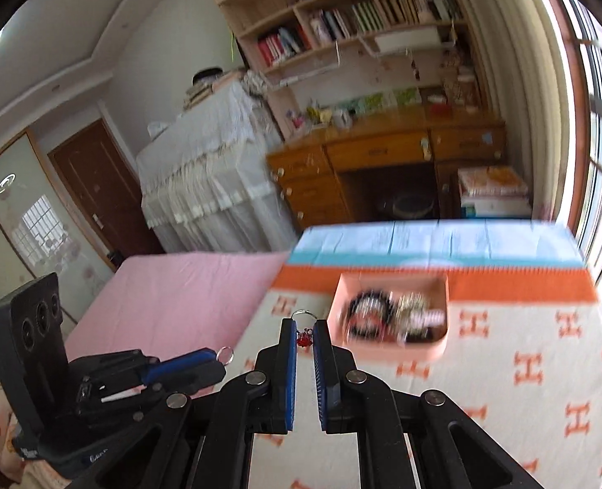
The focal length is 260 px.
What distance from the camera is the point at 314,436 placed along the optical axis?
0.840 feet

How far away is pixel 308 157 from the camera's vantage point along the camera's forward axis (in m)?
1.22

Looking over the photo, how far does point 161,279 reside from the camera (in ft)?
3.62

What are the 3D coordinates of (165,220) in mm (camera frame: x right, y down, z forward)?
(-1183, -229, 1992)

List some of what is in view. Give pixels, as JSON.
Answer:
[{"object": "red charm", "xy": [304, 337]}]

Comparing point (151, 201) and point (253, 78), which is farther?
point (151, 201)

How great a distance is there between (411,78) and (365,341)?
1.49 meters

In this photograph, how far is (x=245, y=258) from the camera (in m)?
0.92

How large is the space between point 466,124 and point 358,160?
0.53 meters

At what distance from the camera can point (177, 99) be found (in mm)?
1764

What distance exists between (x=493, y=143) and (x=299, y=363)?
1.07m

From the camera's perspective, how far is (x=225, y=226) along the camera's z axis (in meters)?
1.68

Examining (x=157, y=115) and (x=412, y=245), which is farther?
(x=157, y=115)

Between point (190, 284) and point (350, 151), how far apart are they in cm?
90.7

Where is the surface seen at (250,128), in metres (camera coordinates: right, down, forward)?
(-0.291, -0.674, 1.343)

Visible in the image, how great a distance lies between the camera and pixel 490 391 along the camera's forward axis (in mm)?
205

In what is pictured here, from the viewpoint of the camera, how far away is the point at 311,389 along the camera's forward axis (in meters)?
0.32

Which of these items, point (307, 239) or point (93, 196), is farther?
point (93, 196)
